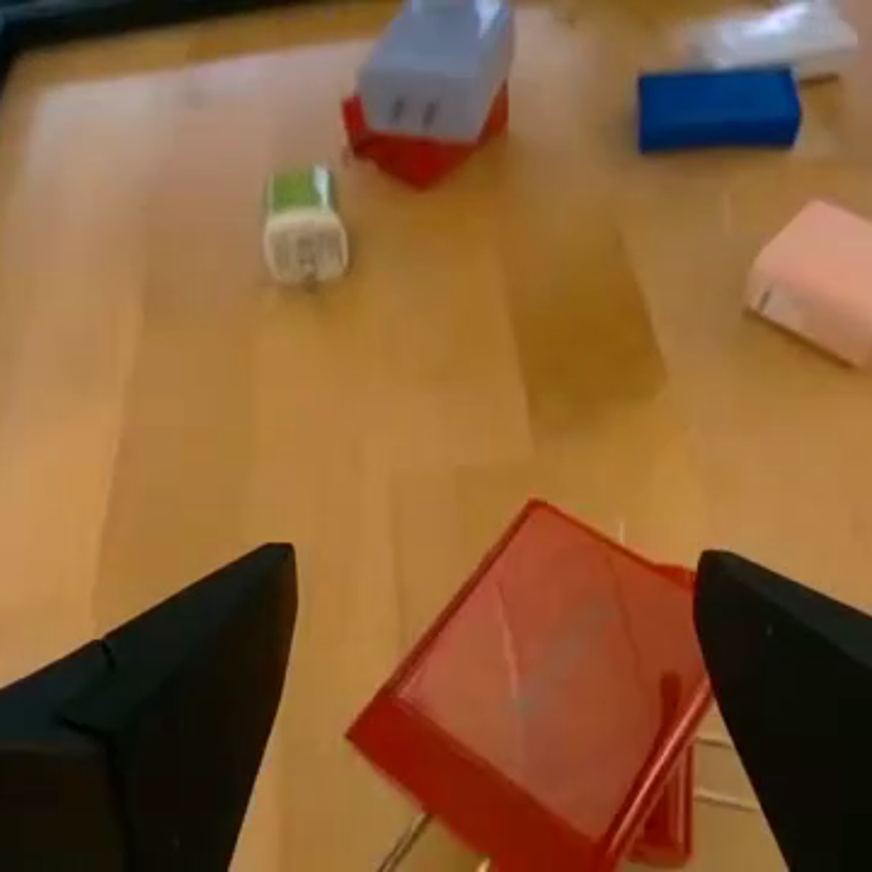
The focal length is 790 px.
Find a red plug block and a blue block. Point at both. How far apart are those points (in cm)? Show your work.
Red plug block: at (420, 158), depth ≈ 31.6 cm
Blue block: at (710, 107), depth ≈ 31.2 cm
Offset across the image ≈ 11.8 cm
Depth offset = 31.6 − 31.2 = 0.4 cm
Straight-line distance = √(offset across the image² + depth offset²) = √(11.8² + 0.4²) = 11.8 cm
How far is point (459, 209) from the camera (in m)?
0.318
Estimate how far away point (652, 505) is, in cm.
23.3
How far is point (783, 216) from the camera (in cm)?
29.4
